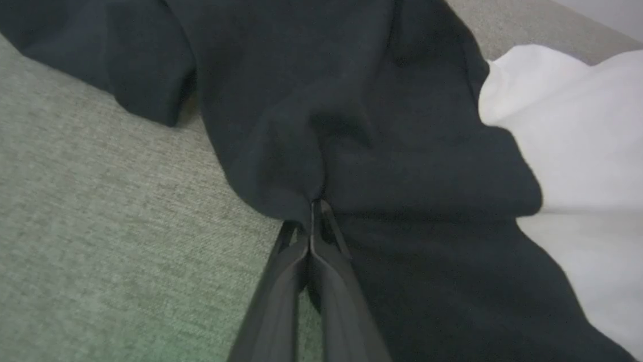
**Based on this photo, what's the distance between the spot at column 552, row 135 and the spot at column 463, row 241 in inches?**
2.8 in

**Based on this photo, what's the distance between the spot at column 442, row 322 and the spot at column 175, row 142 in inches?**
4.7 in

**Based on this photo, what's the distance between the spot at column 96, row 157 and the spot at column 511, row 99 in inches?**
7.3 in

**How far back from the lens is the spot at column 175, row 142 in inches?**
4.3 in

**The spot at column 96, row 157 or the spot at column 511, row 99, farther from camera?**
The spot at column 511, row 99

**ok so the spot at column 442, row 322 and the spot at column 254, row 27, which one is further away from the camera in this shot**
The spot at column 254, row 27

